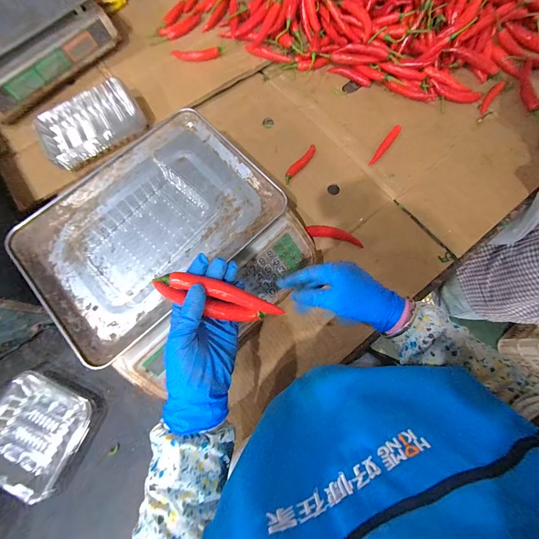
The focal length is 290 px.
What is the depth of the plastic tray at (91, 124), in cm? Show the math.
Edges: (43, 150), (136, 100)
True span: about 20.8 cm
Span in pixels = sqrt((136 - 43)^2 + (150 - 100)^2) = 106 px
Depth = focal length * true span / span in pixels = 290 * 20.8 / 106 = 56.9 cm
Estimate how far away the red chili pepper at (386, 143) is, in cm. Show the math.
Edges: (400, 125), (368, 166)
True span: about 10.0 cm
Span in pixels = sqrt((400 - 368)^2 + (166 - 125)^2) = 52 px
Depth = focal length * true span / span in pixels = 290 * 10.0 / 52 = 55.8 cm
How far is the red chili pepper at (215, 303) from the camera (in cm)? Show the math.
Edges: (153, 284), (264, 318)
True span: about 12.7 cm
Span in pixels = sqrt((264 - 153)^2 + (318 - 284)^2) = 116 px
Depth = focal length * true span / span in pixels = 290 * 12.7 / 116 = 31.8 cm
